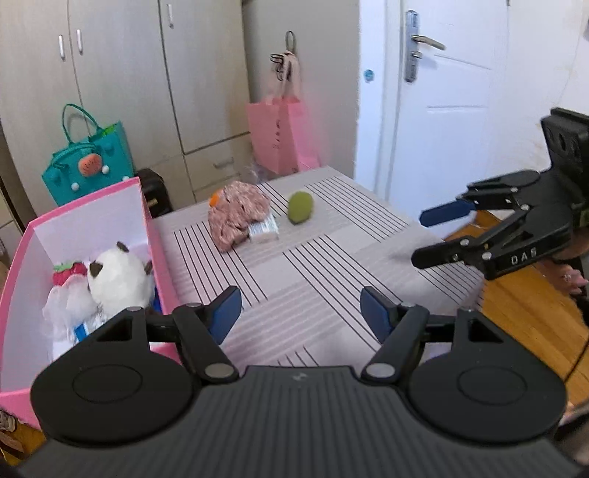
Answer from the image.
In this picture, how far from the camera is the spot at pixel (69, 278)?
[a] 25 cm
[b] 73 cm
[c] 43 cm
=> a
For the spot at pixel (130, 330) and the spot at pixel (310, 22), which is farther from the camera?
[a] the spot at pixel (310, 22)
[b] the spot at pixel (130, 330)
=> a
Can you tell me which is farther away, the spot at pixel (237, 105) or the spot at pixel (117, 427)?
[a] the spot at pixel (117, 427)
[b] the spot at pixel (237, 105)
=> b
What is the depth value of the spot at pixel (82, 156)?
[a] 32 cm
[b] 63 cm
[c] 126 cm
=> b
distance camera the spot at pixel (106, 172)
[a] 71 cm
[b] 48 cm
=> a
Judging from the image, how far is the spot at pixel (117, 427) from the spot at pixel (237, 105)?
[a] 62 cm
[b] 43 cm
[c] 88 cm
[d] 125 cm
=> d
